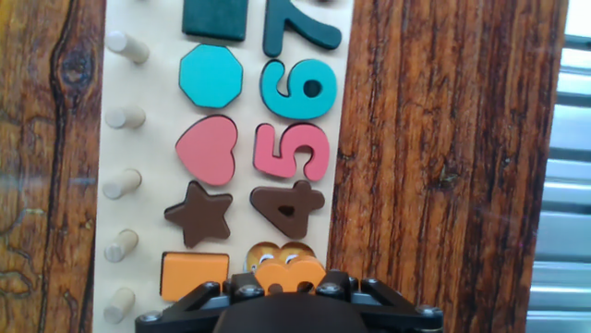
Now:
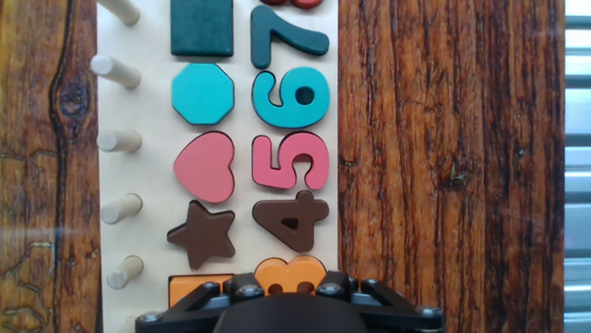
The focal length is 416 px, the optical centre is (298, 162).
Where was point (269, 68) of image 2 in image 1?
[279, 57]
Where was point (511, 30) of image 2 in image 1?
[513, 43]
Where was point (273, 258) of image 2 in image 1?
[266, 243]
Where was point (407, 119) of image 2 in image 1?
[406, 120]
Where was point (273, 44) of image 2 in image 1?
[286, 33]
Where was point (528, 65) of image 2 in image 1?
[524, 78]
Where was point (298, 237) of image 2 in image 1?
[293, 224]
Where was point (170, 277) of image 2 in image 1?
[164, 253]
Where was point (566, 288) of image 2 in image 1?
[532, 288]
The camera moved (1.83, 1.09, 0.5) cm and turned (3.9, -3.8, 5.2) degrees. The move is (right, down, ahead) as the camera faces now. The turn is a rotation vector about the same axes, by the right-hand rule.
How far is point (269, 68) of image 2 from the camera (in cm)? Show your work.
Match in image 1: (279, 57)
Lens distortion: small
Without the rotation = (279, 57) rotated by (-3.9, 3.8, -5.2) degrees = (299, 88)
Disparity in x = 299 - 269 = 30 px
Pixels from centre = 299 - 298 = 1 px
Depth = (focal length * move right - pixels from centre * move ahead) / disparity = (416 * 1.83 - 1 * 0.5) / 30 = (761.28 - 0.5) / 30 = 760.78 / 30 = 25.4 cm
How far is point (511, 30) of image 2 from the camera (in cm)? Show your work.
Match in image 1: (513, 43)
Lens distortion: small
Without the rotation = (513, 43) rotated by (-3.9, 3.8, -5.2) degrees = (534, 49)
Disparity in x = 534 - 511 = 23 px
Pixels from centre = 534 - 298 = 236 px
Depth = (focal length * move right - pixels from centre * move ahead) / disparity = (416 * 1.83 - 236 * 0.5) / 23 = (761.28 - 118) / 23 = 643.28 / 23 = 28.0 cm
